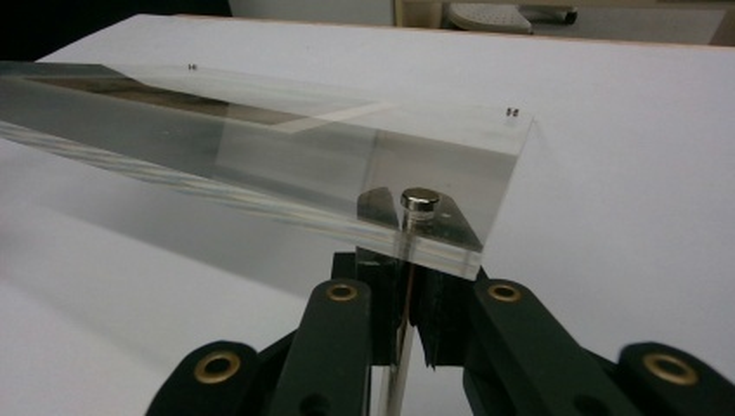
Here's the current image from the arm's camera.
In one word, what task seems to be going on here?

Assembly

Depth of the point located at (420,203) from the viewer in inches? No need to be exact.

3 in

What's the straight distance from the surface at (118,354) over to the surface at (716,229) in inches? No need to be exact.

12 in

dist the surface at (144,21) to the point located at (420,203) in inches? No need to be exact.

24 in

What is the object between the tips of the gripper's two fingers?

It is a shiny silver metal pin with a round, flat head.

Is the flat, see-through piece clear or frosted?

Clear

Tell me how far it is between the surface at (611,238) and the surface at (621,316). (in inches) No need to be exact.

2 in

